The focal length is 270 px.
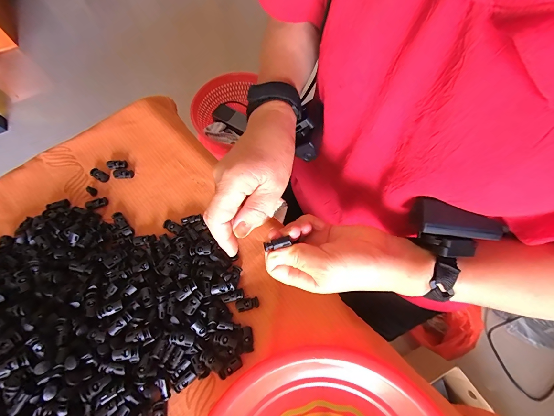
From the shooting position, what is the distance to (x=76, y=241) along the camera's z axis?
0.334 m

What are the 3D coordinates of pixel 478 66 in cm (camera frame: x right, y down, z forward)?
(12.2, -8.6, 16.2)

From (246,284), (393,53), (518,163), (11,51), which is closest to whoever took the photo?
(518,163)

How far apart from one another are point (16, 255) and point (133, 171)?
17.2 centimetres

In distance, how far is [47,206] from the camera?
0.377 metres

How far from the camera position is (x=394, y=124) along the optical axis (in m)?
0.239

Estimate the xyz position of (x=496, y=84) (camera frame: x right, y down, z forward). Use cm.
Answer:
(13.3, -7.5, 16.2)

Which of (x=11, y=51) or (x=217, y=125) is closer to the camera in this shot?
(x=217, y=125)

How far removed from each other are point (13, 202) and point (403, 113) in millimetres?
516

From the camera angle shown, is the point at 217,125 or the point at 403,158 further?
the point at 217,125

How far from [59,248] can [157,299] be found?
0.474 feet

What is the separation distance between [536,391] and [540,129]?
957mm

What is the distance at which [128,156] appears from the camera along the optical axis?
16.31 inches

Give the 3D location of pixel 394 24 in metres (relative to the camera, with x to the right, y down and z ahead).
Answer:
(0.087, -0.136, 0.198)

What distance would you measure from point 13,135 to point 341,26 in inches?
56.05

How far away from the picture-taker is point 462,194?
0.210m

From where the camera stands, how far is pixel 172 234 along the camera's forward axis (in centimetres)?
35.8

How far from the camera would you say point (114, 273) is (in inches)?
12.87

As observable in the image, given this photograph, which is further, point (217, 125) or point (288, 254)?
point (217, 125)

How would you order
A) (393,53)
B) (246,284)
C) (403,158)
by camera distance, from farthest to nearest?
(246,284)
(403,158)
(393,53)

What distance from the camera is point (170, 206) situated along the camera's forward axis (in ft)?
1.257

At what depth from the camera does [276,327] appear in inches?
12.42

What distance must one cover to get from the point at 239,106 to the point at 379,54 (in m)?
0.703
